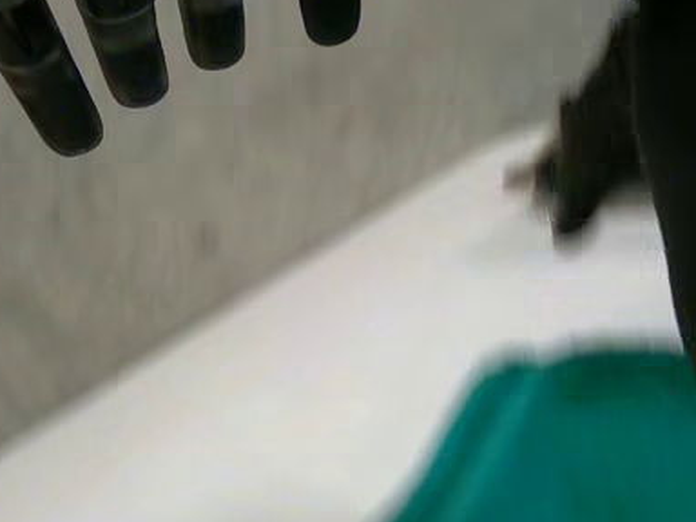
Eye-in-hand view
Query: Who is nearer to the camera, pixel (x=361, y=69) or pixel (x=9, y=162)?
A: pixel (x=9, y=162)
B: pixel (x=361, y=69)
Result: A
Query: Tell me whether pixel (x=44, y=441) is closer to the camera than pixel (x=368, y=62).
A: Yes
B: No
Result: A
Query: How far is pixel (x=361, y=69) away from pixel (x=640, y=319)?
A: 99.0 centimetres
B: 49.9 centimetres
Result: B
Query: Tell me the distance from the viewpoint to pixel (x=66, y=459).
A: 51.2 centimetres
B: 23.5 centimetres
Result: A
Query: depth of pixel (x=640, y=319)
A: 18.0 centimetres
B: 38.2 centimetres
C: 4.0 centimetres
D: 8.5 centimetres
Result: B
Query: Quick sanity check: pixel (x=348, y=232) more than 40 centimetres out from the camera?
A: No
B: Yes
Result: B
